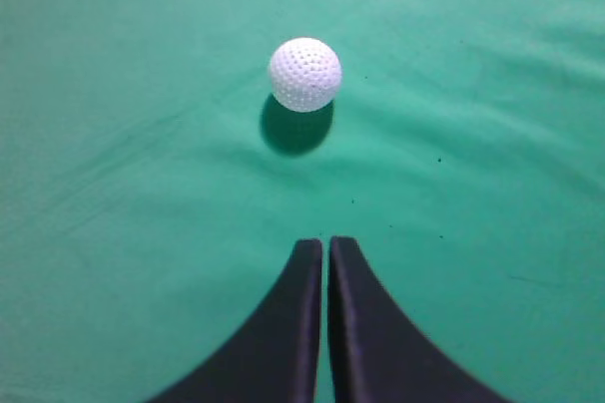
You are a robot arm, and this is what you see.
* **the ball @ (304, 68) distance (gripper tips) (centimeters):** 14.9
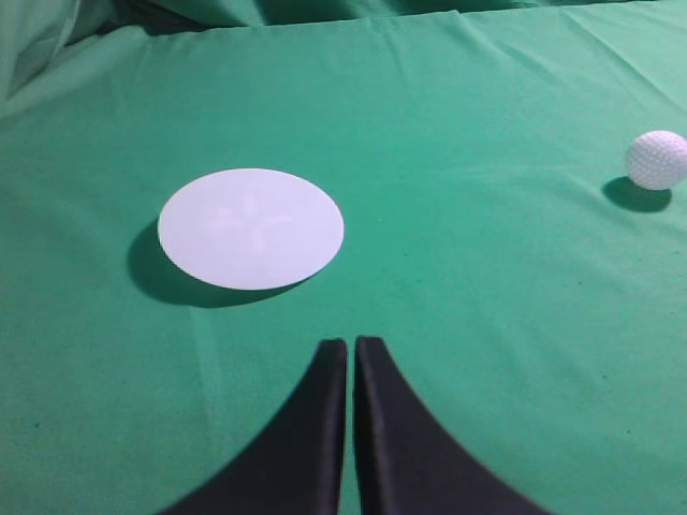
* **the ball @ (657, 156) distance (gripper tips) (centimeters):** 31.9
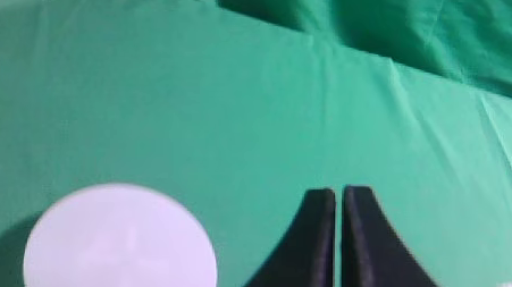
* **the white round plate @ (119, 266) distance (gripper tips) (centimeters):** 28.6
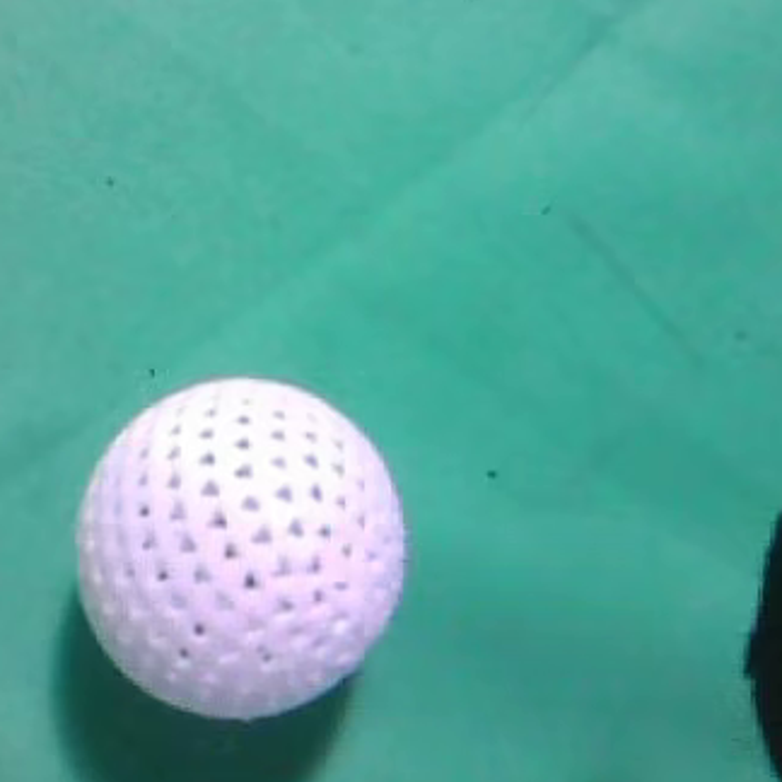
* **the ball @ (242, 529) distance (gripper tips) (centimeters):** 1.6
